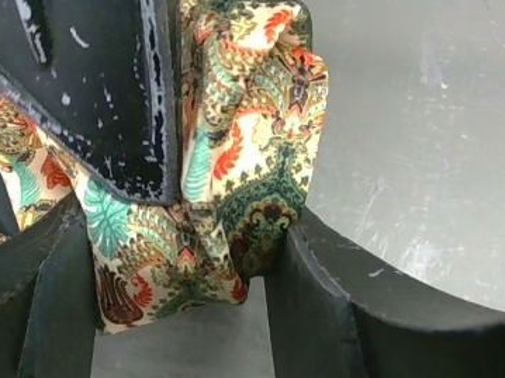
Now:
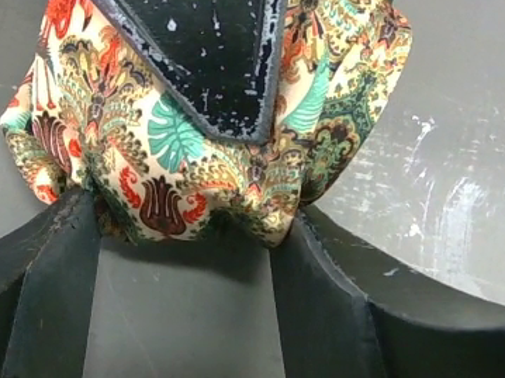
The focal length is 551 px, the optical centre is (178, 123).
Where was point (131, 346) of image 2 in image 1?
out of view
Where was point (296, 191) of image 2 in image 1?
moved
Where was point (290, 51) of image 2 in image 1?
moved
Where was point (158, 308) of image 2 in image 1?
out of view
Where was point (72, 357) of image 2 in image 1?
on the gripper
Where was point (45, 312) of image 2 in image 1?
on the gripper
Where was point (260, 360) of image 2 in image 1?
out of view
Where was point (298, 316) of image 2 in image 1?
on the gripper
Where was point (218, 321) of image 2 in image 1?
out of view
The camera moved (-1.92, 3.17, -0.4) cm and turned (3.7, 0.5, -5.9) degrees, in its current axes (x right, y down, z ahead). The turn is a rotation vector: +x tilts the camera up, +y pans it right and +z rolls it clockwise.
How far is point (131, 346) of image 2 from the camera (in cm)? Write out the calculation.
In image 1: out of view, so can't triangulate
Depth ≈ 14.5 cm
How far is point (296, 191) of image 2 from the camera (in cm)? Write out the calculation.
In image 1: it moved, so can't triangulate
Depth ≈ 11.2 cm
